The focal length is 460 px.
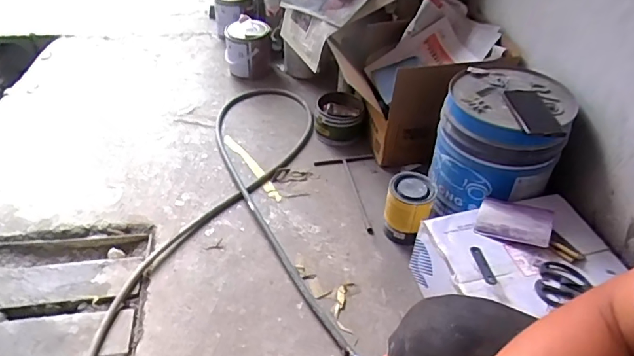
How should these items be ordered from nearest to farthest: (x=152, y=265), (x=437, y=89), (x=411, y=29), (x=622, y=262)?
(x=622, y=262) < (x=152, y=265) < (x=437, y=89) < (x=411, y=29)

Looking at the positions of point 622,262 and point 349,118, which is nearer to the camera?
point 622,262

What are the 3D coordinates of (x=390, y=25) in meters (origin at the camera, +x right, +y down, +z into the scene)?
(0.218, -0.451, 1.361)

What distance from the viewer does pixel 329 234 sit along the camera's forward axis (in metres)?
1.153

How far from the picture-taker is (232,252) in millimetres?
1090

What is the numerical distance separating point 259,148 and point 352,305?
0.601 m

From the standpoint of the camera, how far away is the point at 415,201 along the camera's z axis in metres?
1.042

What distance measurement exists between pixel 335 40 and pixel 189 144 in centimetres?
56.3

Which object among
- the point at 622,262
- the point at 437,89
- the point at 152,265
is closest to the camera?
the point at 622,262

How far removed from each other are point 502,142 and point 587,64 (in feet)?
0.874

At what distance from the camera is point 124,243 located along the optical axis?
1137 millimetres

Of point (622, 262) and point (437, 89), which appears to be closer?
point (622, 262)

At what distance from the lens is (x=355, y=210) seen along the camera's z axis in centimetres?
120.9

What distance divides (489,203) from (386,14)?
739mm

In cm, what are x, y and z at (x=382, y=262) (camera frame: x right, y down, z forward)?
(15.5, 19.9, 108.4)

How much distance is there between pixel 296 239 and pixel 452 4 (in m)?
0.842

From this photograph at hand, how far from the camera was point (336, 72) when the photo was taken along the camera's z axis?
1.465 meters

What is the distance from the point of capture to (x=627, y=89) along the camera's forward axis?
0.910 metres

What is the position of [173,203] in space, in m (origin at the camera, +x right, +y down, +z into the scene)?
(-0.376, 0.066, 1.206)

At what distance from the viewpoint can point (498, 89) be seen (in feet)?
3.356

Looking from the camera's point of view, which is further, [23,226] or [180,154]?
[180,154]

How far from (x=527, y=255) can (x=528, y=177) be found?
18.0cm

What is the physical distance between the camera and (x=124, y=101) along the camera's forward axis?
1.567 m
